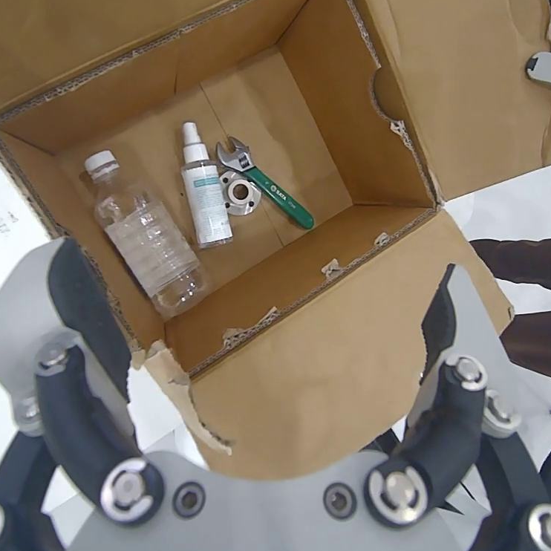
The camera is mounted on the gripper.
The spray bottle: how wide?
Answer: 3.8 centimeters
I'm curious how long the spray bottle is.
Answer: 13.4 centimeters
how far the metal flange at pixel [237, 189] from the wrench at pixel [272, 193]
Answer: 4.0 centimeters
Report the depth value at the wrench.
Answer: 42.0 centimeters
